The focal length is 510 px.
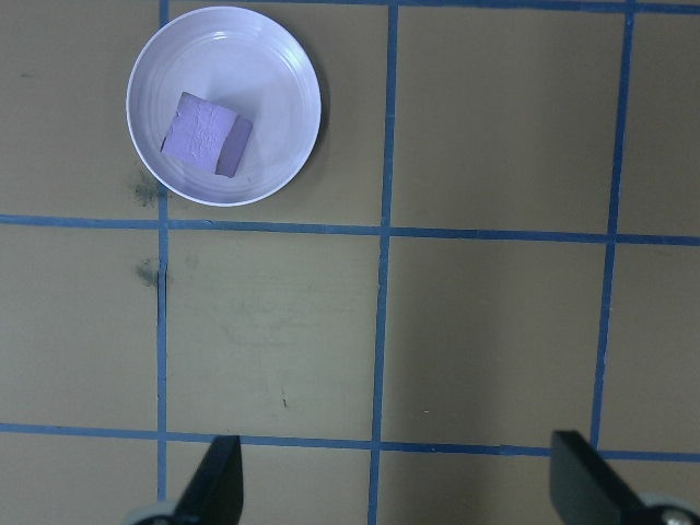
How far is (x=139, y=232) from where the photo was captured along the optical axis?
0.550 metres

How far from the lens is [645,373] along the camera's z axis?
0.548 m

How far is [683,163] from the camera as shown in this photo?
52.9 cm

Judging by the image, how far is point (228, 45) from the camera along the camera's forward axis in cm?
52.7

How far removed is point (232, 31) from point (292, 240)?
0.734 feet

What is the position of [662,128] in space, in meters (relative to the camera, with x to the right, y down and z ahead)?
(0.320, -0.137, 0.527)

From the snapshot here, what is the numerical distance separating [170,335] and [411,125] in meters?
0.348

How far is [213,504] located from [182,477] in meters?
0.519

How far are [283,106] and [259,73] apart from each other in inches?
1.65

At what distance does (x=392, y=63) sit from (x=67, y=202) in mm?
380

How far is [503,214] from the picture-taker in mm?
538

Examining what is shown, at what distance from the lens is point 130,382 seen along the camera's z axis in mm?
564

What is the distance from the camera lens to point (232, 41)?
1.724 ft

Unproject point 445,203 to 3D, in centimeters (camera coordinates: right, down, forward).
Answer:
(9.5, -5.9, 53.9)

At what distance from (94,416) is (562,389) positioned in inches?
20.52

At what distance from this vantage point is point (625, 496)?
0.110 m

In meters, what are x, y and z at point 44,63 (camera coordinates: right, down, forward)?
(-0.333, -0.209, 0.537)

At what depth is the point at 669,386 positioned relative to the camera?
0.548 meters
